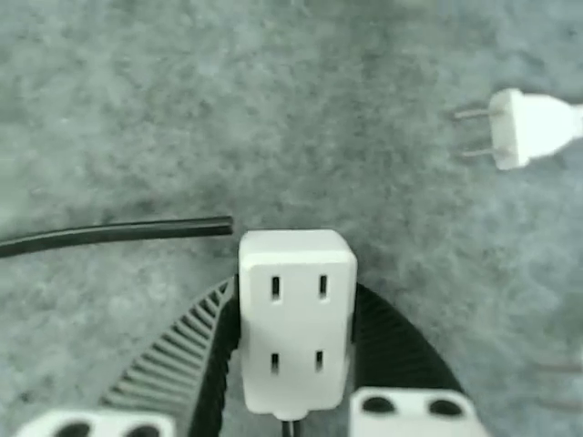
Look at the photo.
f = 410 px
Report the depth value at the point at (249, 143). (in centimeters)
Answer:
13cm.
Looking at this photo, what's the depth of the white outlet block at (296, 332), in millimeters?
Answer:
103mm.
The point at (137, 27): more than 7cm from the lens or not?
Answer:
Yes.
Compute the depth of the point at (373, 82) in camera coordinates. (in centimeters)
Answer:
13cm.
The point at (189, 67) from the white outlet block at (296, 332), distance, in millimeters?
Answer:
81mm.
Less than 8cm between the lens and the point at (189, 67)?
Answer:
No.
